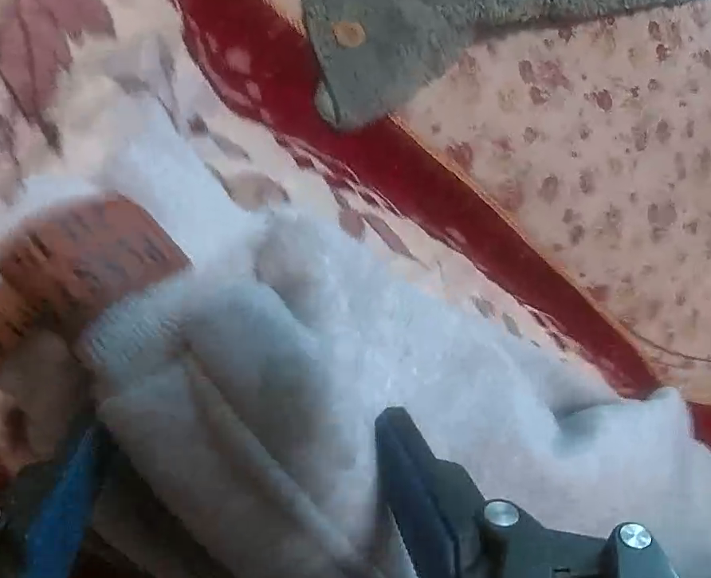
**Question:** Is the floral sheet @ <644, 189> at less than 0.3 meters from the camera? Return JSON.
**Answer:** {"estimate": false}

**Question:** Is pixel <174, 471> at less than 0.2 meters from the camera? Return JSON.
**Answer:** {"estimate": true}

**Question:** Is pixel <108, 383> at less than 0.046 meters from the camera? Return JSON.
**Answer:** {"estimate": false}

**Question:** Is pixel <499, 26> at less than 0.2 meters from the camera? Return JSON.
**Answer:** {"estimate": false}

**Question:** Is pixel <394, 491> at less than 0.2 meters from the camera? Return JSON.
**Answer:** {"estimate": true}

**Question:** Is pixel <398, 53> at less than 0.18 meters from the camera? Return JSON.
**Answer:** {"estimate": false}

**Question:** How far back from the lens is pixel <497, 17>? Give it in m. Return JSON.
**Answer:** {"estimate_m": 0.422}

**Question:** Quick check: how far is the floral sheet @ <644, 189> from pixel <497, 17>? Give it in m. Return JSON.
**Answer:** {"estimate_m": 0.300}

